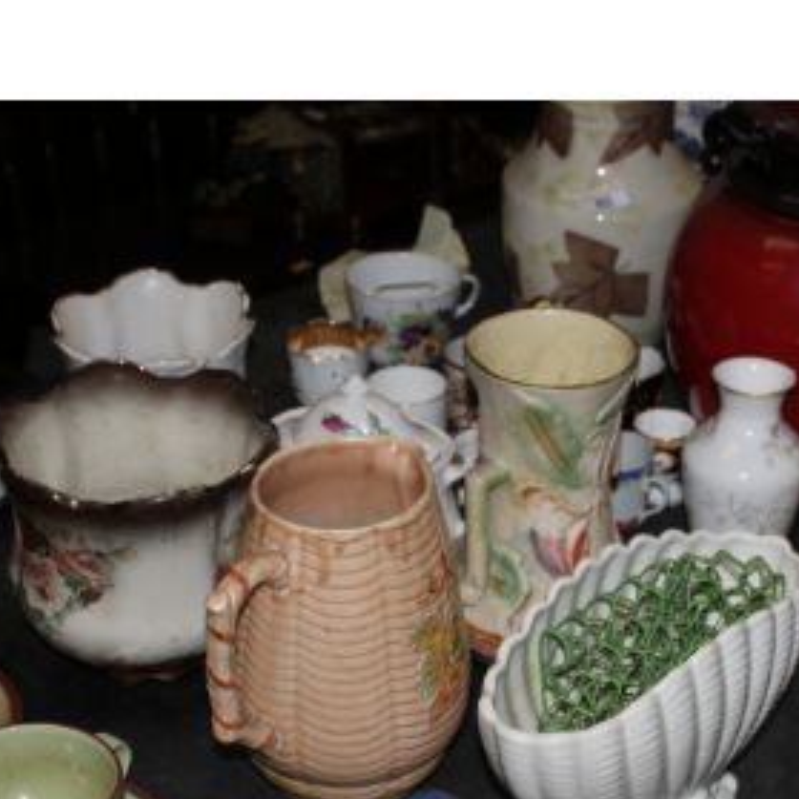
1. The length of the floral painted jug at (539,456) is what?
Maybe 0.7 feet.
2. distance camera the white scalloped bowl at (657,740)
Maybe 4.8 feet.
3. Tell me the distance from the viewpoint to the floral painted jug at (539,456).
5.3 feet.
